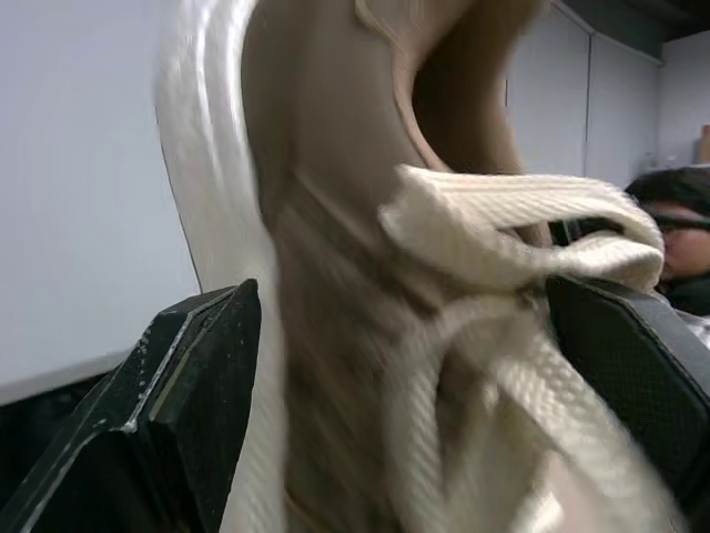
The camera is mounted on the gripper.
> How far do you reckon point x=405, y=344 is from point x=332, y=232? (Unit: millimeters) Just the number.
31
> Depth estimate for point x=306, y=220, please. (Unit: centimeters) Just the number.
10.6
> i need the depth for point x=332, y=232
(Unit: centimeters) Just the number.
10.1
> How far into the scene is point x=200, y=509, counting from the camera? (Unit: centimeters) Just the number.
6.4
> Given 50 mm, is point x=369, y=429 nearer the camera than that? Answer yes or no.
no
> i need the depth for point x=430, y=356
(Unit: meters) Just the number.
0.085
